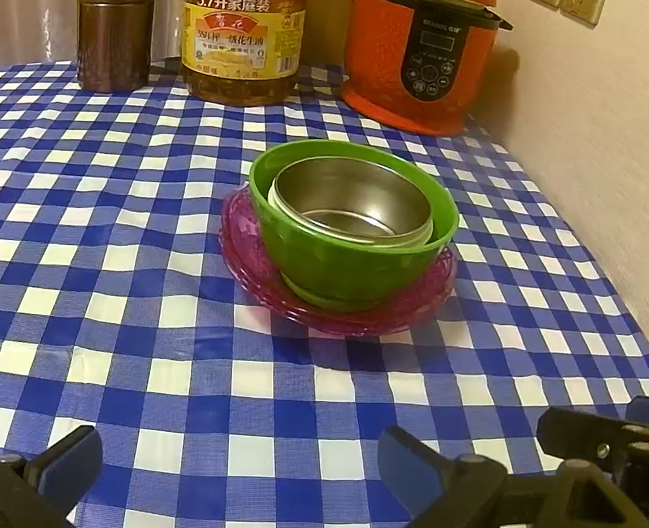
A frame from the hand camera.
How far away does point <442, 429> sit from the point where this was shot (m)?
0.308 m
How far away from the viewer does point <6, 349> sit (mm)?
276 mm
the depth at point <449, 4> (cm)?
56.1 cm
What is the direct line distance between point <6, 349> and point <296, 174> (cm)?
24.8 cm
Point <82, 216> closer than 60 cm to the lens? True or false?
true
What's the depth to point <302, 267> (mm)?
309 mm
